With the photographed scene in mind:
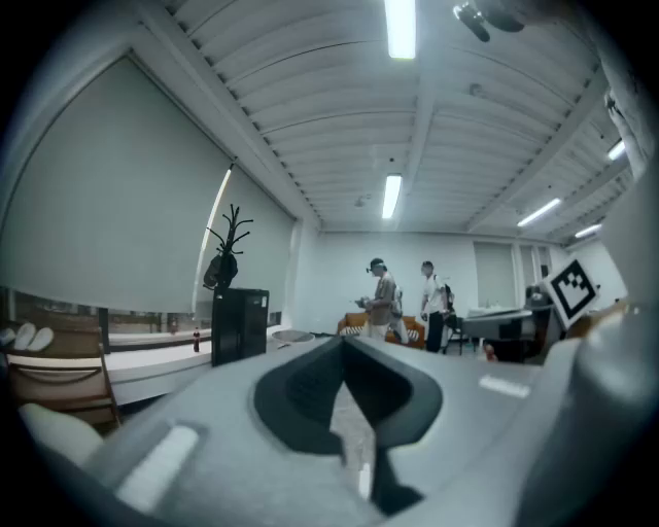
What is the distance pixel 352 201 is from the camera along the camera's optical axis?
277.4 centimetres

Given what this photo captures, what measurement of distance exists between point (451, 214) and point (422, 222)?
65.6 centimetres

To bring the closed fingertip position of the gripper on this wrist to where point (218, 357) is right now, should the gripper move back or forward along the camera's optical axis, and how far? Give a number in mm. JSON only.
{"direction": "forward", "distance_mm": 796}

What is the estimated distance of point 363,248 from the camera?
3493mm

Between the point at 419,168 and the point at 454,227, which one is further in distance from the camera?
the point at 454,227

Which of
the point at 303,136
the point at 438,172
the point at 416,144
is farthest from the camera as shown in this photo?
the point at 438,172

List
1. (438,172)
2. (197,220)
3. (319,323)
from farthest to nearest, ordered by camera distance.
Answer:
(319,323) > (438,172) > (197,220)

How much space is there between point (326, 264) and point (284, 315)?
4.950 feet

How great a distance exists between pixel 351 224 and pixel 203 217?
2929 millimetres

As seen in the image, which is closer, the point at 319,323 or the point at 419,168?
the point at 419,168

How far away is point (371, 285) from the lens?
10.731ft

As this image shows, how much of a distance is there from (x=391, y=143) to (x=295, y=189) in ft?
5.235

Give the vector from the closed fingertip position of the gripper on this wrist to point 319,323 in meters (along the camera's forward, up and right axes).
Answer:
(3.171, -1.380, -0.346)

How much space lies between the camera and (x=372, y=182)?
87.53 inches

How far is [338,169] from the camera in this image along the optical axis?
2023 mm

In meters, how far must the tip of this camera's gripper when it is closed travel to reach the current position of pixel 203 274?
1.727

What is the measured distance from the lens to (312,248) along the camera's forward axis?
3384 millimetres

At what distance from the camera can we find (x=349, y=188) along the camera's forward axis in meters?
2.436

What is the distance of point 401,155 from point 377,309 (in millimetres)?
1950

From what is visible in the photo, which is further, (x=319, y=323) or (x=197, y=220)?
(x=319, y=323)

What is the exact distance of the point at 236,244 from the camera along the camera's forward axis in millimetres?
1637

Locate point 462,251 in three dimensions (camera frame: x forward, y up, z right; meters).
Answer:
(2.978, 0.175, 2.937)

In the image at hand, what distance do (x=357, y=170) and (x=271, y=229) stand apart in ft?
5.091

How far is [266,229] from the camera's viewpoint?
2160 millimetres

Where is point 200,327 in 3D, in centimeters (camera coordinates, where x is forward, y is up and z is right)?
(120.3, -69.6, -136.3)

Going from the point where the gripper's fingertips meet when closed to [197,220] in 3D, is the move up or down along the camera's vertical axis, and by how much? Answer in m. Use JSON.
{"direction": "up", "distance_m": 0.416}

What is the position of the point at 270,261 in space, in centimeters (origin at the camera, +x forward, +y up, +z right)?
(227.3, -4.1, -99.1)
